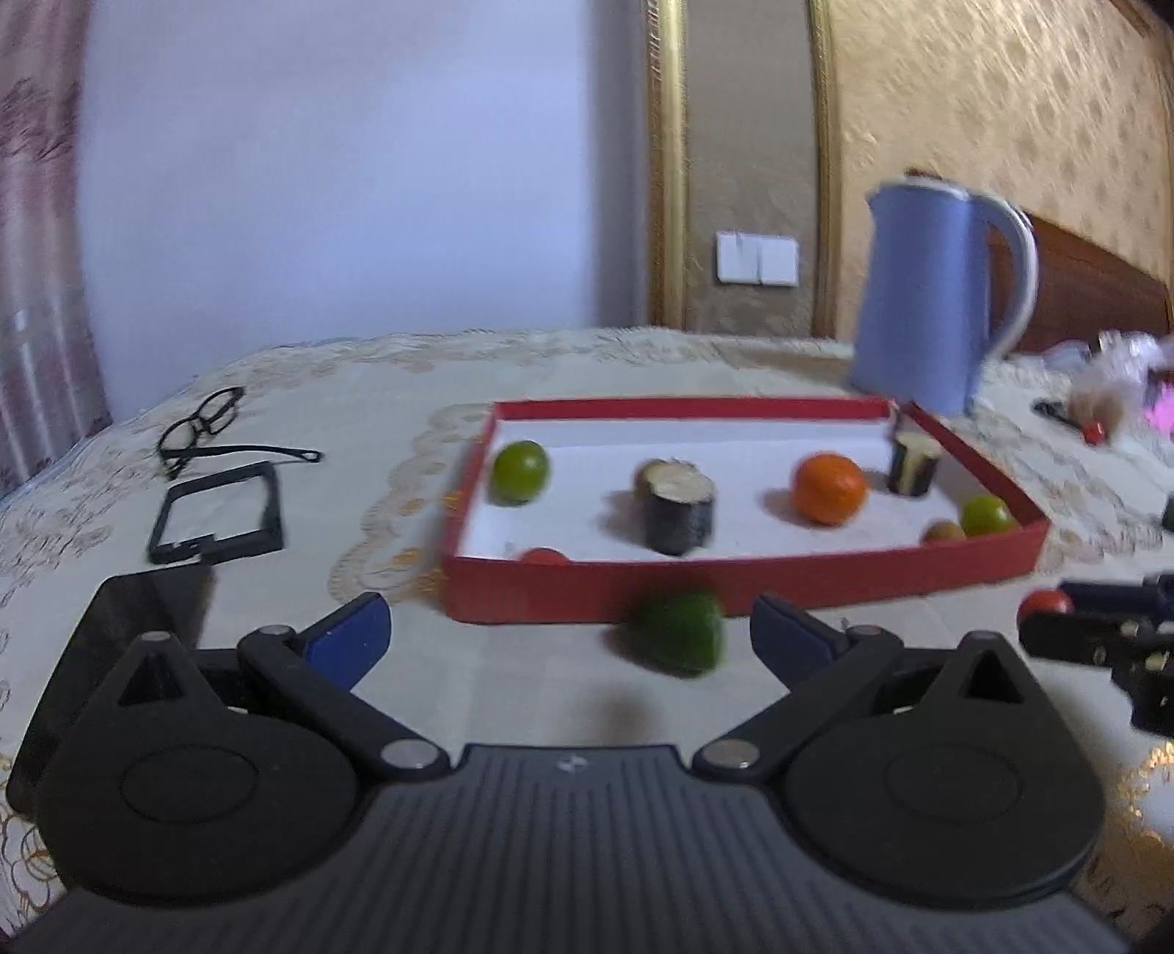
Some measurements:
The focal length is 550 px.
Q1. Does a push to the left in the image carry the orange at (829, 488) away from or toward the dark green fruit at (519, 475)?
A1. Toward

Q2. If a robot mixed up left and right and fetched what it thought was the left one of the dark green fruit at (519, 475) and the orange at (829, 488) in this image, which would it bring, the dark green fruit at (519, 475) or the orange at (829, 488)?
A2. The orange

